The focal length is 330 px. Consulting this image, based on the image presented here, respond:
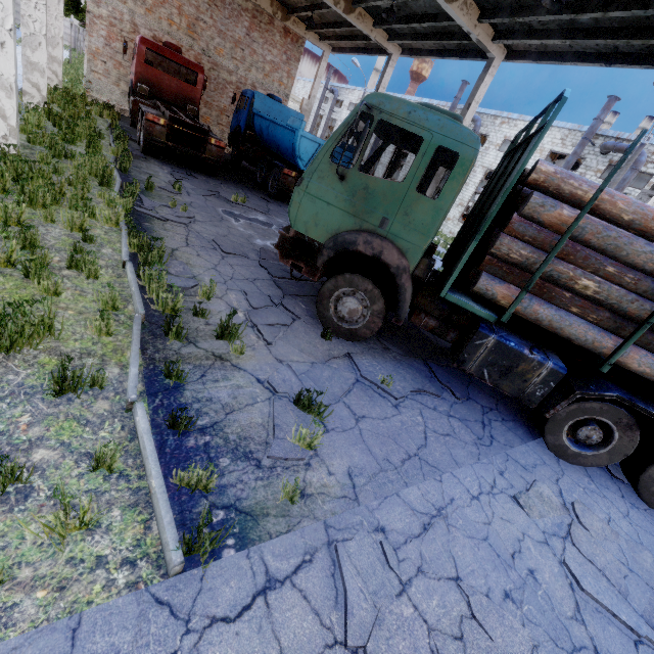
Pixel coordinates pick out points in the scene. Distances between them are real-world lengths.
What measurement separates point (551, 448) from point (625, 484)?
1547 millimetres

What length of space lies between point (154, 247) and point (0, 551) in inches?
173

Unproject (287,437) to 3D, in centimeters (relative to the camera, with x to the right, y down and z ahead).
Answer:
(-42, 118, 349)

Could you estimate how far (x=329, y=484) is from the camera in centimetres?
331

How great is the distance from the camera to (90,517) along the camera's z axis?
219 cm

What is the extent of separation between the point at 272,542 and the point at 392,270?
12.8 feet

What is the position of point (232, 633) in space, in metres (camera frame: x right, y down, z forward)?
(-0.61, 1.96, 2.10)

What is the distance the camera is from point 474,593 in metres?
2.92

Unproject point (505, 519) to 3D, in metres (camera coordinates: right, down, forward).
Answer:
(2.10, 2.27, 3.85)

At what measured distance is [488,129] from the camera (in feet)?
99.8

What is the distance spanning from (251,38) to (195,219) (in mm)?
17311

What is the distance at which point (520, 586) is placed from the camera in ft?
10.5

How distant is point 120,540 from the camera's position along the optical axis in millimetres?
2273

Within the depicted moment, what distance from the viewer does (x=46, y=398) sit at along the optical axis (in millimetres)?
2920

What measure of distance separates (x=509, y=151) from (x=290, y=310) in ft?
16.4

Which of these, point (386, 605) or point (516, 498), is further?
point (516, 498)

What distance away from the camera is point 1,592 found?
73.4 inches

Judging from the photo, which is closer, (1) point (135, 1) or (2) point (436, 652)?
(2) point (436, 652)

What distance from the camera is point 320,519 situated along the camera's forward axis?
2.96 m

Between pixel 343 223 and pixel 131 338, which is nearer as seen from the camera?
pixel 131 338

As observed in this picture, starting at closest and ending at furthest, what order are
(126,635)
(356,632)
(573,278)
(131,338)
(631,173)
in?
(126,635) < (356,632) < (131,338) < (573,278) < (631,173)

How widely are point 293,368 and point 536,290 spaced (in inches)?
144

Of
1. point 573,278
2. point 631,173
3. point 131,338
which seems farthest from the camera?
point 631,173
